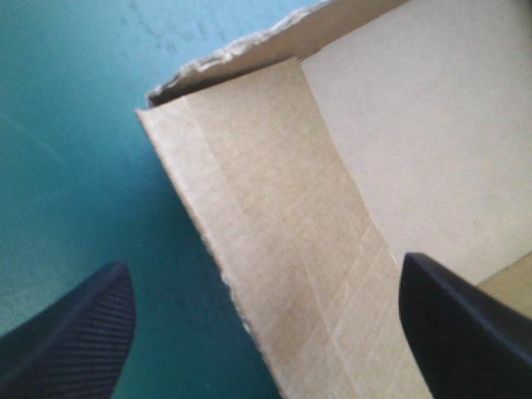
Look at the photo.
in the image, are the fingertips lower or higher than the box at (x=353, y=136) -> lower
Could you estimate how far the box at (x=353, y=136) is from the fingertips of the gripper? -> 16.0 centimeters
